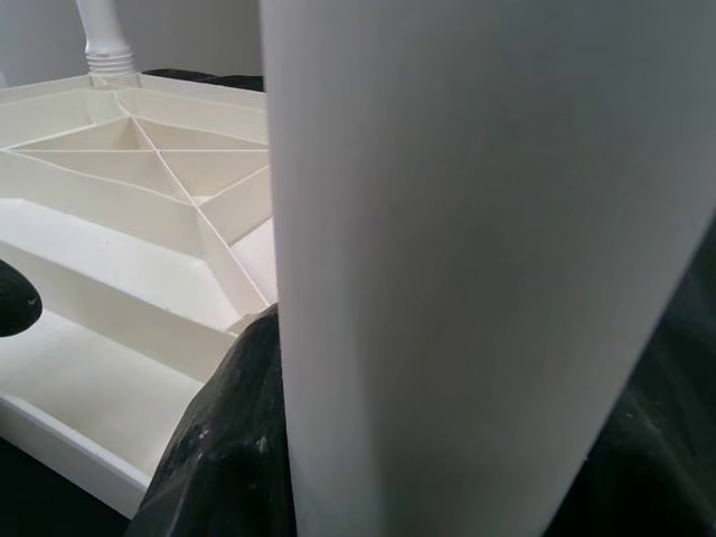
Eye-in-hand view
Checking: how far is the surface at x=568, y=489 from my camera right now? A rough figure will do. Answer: approximately 6 centimeters
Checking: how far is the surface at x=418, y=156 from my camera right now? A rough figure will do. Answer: approximately 4 centimeters
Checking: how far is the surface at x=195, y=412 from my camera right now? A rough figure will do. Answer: approximately 6 centimeters
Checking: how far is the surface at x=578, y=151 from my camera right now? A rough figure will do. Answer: approximately 4 centimeters
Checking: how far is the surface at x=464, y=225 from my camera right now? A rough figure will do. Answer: approximately 5 centimeters
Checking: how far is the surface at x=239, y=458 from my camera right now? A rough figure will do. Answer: approximately 6 centimeters
